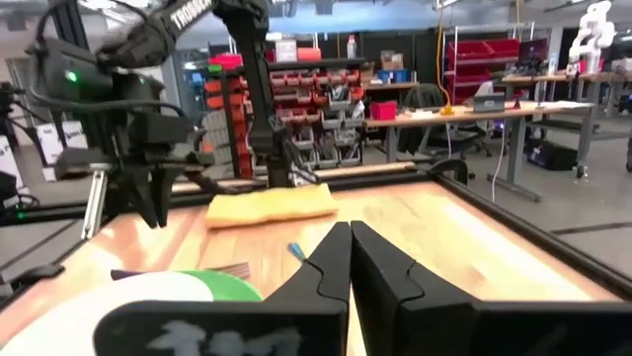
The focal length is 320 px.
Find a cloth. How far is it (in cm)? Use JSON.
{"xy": [277, 204], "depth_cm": 62.9}
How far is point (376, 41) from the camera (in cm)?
423.0
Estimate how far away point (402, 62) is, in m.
4.233
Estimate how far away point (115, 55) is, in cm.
38.6
